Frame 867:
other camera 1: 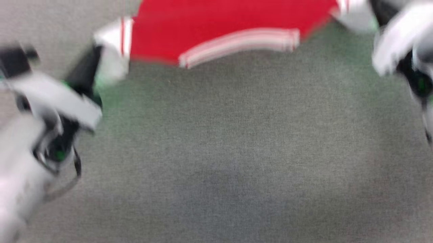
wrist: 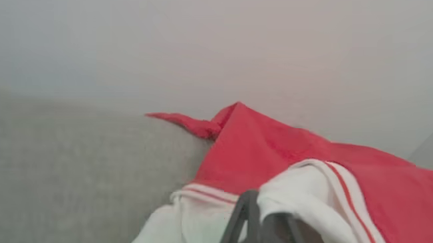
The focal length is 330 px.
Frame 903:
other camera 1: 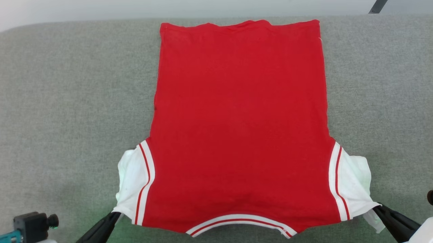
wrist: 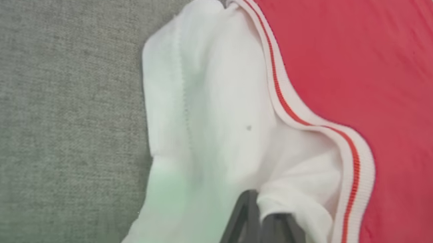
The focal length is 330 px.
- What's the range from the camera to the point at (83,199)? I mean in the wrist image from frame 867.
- The camera is separated from the point at (83,199) by 21.3 cm.
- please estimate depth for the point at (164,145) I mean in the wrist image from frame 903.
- The camera sees the point at (164,145) at a depth of 14.0 cm.
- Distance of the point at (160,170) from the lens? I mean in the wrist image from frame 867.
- From where the picture was taken, the point at (160,170) is about 25.6 cm away.
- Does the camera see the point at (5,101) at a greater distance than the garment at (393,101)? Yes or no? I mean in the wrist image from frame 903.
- No.
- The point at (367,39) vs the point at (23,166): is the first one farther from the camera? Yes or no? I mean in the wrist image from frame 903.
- Yes.
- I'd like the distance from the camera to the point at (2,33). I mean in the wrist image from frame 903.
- The range from the camera to the point at (2,33) is 13.3 cm.
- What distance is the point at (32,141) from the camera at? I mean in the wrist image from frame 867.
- The distance from the camera to the point at (32,141) comes out to 24.0 cm.
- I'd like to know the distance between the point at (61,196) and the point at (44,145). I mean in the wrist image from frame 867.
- The straight-line distance between the point at (61,196) and the point at (44,145) is 4.7 cm.
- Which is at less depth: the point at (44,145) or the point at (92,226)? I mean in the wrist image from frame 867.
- Between the point at (92,226) and the point at (44,145), the nearer to the camera turns out to be the point at (92,226).
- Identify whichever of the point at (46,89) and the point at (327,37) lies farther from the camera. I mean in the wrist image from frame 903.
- Comparing the point at (46,89) with the point at (327,37), the object at greater depth is the point at (327,37).
